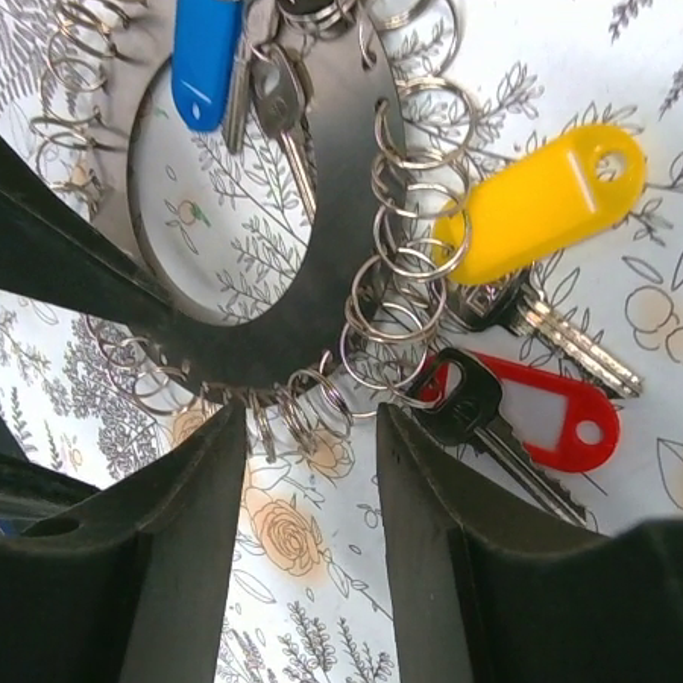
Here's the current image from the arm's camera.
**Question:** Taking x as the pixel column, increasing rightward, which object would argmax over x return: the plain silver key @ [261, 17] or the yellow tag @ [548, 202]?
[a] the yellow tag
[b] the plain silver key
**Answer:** a

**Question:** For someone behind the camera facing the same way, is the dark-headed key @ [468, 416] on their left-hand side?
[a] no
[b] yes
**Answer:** a

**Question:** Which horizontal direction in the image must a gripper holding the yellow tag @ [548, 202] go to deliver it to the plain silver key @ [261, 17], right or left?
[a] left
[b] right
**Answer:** a

